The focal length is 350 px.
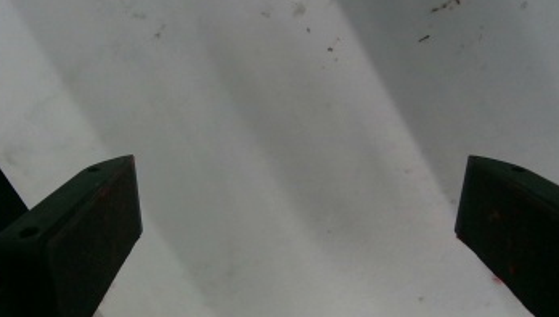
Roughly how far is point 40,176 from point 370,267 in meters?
0.201

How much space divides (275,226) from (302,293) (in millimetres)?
43

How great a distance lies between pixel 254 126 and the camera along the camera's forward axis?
0.594 feet

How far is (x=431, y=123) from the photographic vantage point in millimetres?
173

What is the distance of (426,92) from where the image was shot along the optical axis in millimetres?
170

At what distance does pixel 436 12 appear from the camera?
6.37 inches

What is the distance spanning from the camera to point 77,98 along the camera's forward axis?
0.626ft

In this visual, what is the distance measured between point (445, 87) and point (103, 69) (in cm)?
17.6

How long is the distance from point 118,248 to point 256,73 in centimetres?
11.7

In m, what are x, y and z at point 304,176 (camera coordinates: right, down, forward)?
(0.013, 0.009, 0.185)

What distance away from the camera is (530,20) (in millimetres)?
158

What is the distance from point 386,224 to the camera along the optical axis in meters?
0.187

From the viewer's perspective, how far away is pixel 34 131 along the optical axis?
0.200m

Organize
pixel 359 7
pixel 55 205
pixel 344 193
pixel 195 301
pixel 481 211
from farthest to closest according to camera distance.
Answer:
pixel 195 301 > pixel 344 193 > pixel 359 7 > pixel 481 211 > pixel 55 205

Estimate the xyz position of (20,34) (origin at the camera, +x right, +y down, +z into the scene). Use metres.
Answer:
(-0.146, -0.070, 0.187)

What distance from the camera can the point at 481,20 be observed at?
0.160 metres

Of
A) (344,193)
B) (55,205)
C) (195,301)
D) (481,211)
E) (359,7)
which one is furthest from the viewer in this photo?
(195,301)

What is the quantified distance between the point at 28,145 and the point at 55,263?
0.187 m

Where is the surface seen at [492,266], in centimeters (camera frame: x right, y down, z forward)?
(5.3, 2.7, 8.9)

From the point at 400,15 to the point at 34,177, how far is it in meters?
0.226

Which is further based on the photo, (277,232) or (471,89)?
(277,232)

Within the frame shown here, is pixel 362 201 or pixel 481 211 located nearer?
pixel 481 211

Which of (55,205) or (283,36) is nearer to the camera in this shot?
(55,205)
